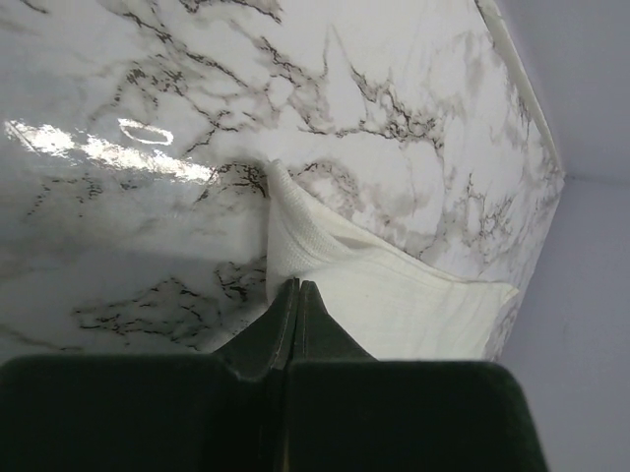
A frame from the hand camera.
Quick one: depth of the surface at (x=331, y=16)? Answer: 0.129 m
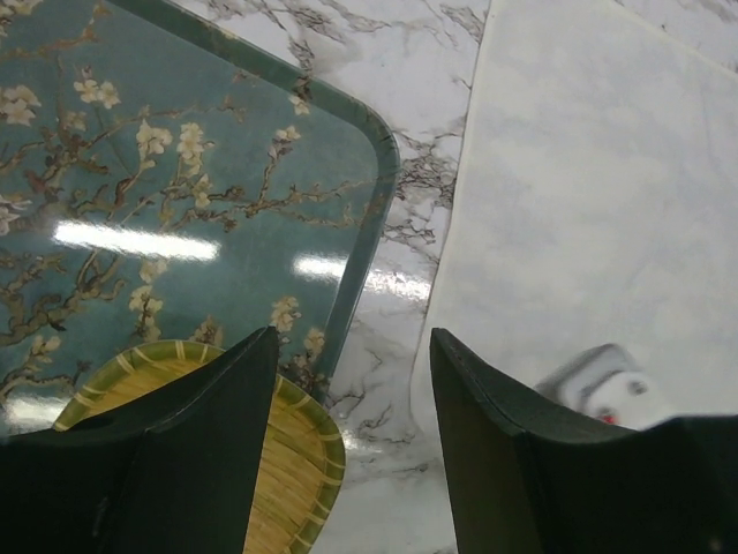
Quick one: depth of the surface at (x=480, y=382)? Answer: 0.097 m
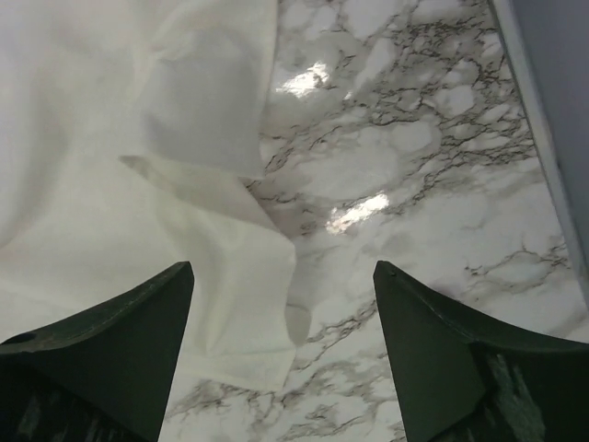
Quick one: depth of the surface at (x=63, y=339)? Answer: 0.074 m
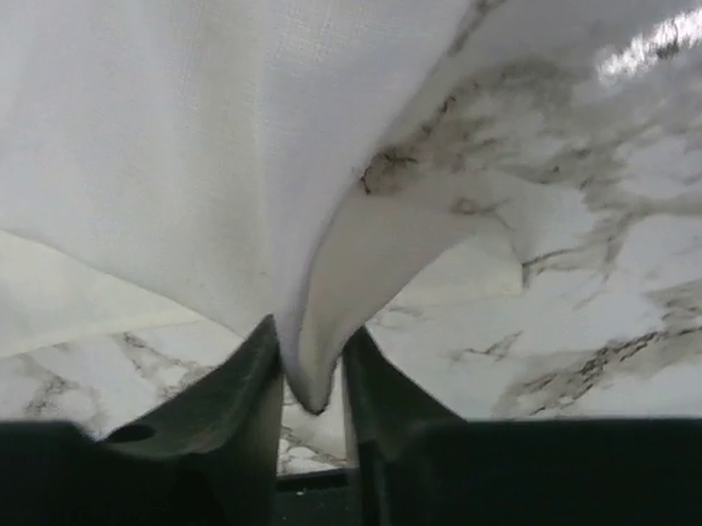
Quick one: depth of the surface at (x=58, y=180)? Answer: 0.252 m
